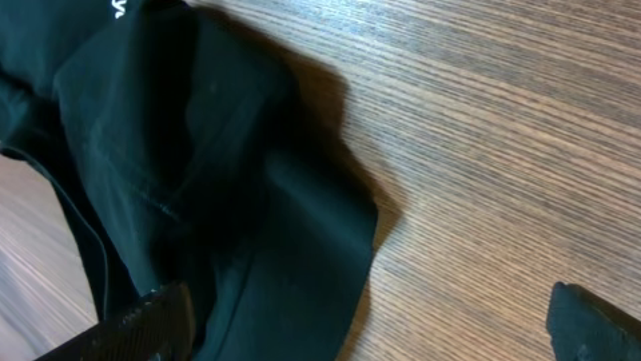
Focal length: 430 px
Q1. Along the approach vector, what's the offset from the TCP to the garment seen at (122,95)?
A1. 11.8 cm

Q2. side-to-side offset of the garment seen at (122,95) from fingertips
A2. 12.0 cm to the left

